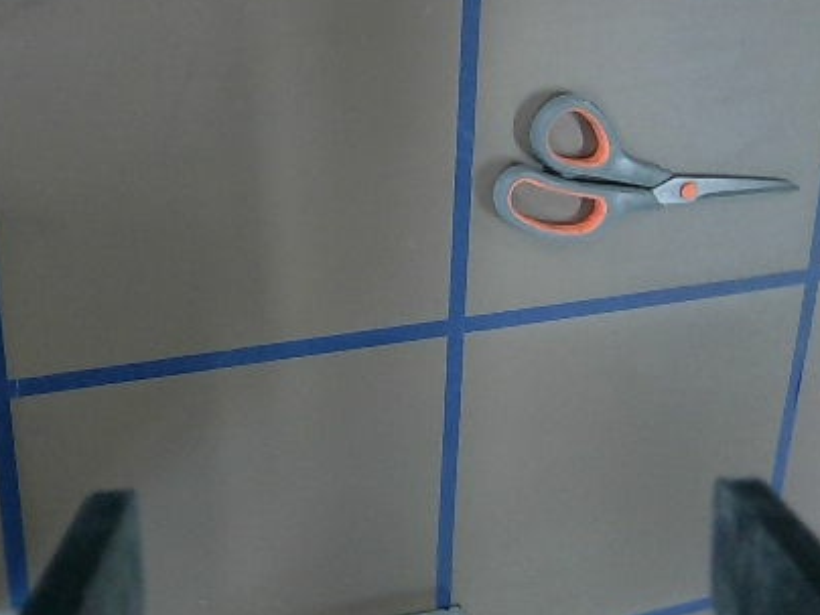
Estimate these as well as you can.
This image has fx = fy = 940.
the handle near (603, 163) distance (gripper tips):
37.2 cm.
